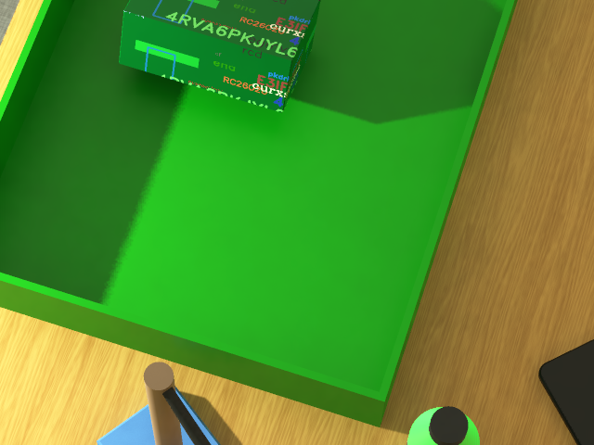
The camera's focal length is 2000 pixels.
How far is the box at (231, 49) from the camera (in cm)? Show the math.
Actual span ≈ 17.0 cm
Edge pixels: (121, 39), (307, 57)
Span in pixels = √((307 - 121)² + (57 - 39)²) = 187 px
Depth = focal length × actual span / span in pixels = 2000 × 17.0 / 187 = 181.8 cm
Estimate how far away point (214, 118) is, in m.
1.828
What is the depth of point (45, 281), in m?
1.765
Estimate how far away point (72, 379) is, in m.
1.735
